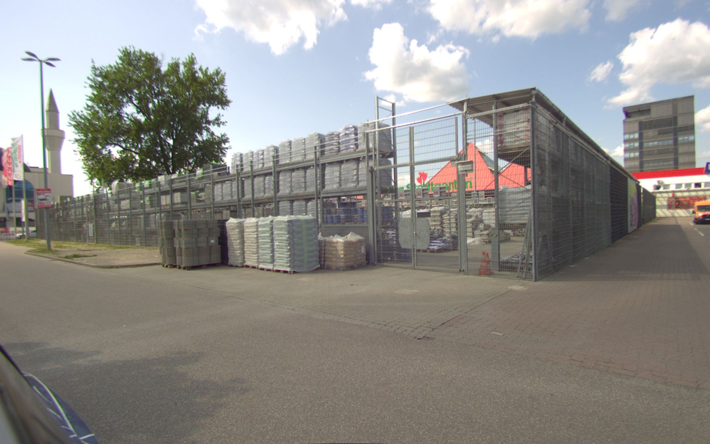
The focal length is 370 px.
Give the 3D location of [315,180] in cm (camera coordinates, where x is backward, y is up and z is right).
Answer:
(-1352, 144, -124)

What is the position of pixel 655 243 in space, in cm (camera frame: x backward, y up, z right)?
(-1896, -115, 1574)

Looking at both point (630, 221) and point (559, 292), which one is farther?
point (630, 221)

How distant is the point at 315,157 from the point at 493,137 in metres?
6.17

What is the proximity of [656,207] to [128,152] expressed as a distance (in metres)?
92.5

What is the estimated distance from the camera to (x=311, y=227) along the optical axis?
11.2 meters

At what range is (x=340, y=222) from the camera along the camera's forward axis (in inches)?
536

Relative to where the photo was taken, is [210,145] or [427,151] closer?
[427,151]

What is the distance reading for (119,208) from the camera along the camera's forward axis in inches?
1090

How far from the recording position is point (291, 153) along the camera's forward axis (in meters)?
15.4

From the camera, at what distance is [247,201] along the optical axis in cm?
1742

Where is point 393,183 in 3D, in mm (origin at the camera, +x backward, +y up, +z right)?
(-13281, 1304, 1594)

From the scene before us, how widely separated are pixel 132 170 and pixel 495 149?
1663 inches

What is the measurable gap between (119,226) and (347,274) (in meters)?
24.5

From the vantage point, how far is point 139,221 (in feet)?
81.7

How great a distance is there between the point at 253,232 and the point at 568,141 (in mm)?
10279

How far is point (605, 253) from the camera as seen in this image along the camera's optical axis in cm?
1479

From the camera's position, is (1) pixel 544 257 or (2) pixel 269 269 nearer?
(1) pixel 544 257

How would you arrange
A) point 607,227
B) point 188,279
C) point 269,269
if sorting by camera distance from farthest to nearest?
point 607,227
point 269,269
point 188,279

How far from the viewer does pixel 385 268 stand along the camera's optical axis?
1125 cm

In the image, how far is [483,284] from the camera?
27.2ft

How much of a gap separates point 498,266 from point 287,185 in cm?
912

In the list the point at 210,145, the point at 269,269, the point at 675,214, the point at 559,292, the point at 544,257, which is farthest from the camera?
the point at 675,214
